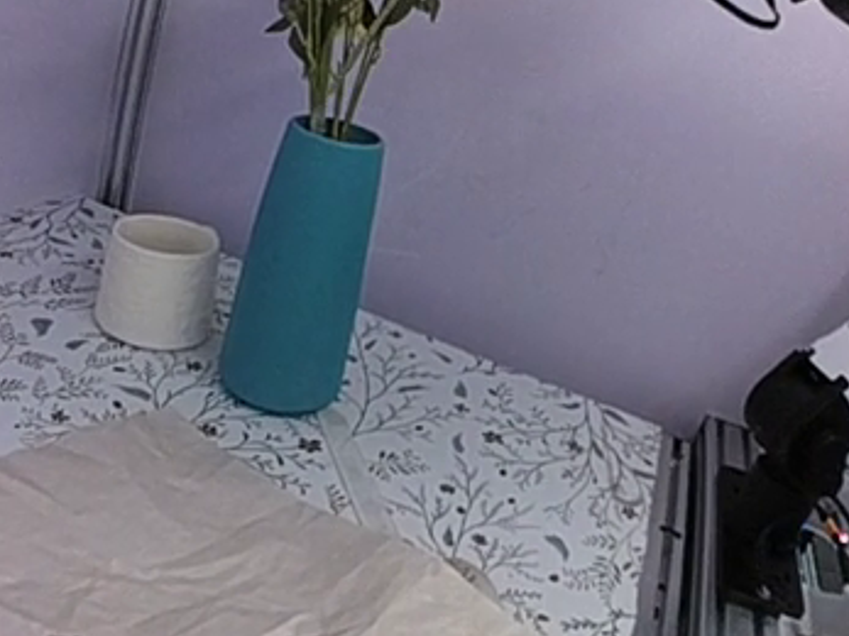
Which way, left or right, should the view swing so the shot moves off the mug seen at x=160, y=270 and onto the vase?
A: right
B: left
A: right

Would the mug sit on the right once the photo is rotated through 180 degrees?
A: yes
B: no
A: yes

